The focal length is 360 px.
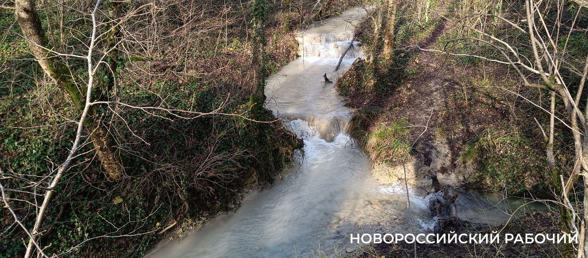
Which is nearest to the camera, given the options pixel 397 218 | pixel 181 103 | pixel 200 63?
pixel 397 218

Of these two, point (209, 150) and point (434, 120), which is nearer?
point (209, 150)

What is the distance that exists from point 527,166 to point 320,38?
11890mm

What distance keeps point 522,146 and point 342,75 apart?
769 cm

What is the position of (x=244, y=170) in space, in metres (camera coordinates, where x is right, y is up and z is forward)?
(-1.35, -1.12, 9.77)

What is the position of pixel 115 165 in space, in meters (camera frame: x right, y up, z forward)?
(-3.78, -0.77, 7.59)

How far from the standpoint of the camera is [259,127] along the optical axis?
10344 mm

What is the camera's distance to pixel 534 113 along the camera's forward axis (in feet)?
33.5

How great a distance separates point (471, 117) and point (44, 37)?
11.1 m

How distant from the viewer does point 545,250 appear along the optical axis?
6492 millimetres

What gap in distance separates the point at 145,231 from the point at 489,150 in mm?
9026

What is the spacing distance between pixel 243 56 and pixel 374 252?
35.0ft

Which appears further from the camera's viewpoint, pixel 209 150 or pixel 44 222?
pixel 209 150

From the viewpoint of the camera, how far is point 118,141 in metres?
7.30

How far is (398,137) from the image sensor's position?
1100cm

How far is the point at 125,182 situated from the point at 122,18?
361 cm

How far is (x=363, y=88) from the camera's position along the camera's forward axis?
1437 cm

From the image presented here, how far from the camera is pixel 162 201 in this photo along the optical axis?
8.07m

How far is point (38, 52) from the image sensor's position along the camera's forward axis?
605 centimetres

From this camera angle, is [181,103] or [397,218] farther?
[181,103]

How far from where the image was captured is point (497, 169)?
9539mm

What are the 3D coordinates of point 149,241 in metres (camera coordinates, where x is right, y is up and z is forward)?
(-3.17, -2.46, 7.83)

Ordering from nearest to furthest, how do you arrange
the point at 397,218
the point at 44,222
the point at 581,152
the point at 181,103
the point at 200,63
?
1. the point at 581,152
2. the point at 44,222
3. the point at 397,218
4. the point at 181,103
5. the point at 200,63
